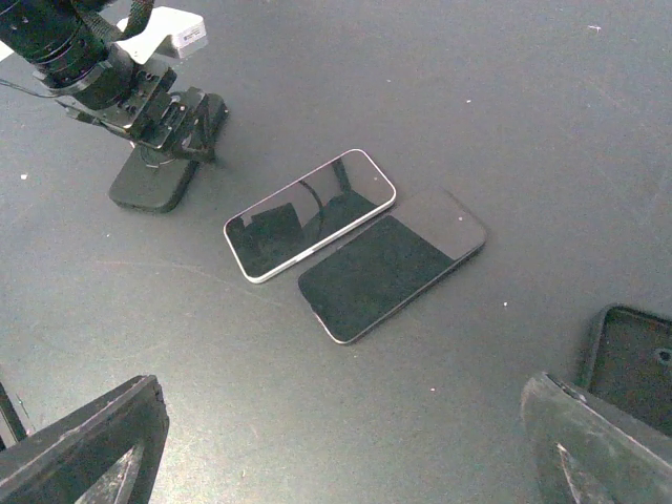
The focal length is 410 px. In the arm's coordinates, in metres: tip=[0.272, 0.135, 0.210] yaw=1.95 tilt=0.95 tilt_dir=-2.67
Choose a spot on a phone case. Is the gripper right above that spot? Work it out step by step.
Phone case: at (626, 372)
Spot straight below the gripper: (382, 447)
Error right in the image: about 0.161 m
Error up in the image: about 0.044 m
Image right, in the arm's axes = (cos(yaw), sin(yaw)) = (cos(1.95), sin(1.95)) = (-0.370, 0.929)
Image up, in the arm's axes = (-sin(yaw), cos(yaw)) = (-0.929, -0.370)
Move = error right * image right + error up * image up = 0.161 * (-0.370, 0.929) + 0.044 * (-0.929, -0.370) = (-0.100, 0.133) m
New position = tip + move = (0.272, 0.135) + (-0.100, 0.133) = (0.172, 0.268) m
Distance to move = sqrt((-0.100)^2 + 0.133^2) = 0.166 m
Lined up (within 0.02 m)? 0.166 >= 0.02, so no
